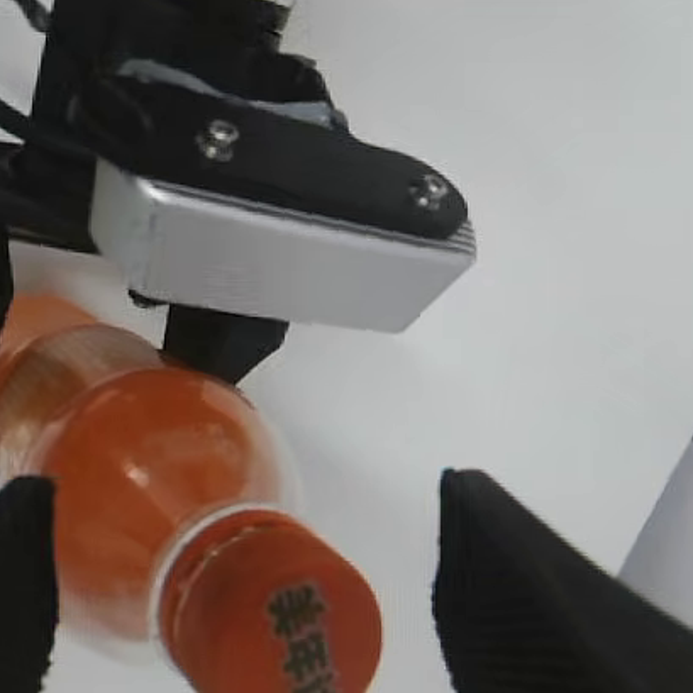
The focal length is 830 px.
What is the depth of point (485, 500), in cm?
10.7
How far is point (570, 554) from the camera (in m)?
0.095
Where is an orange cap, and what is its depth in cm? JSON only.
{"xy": [270, 622], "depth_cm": 11.2}
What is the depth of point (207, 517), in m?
0.129
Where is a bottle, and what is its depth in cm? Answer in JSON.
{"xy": [180, 554], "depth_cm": 12.4}
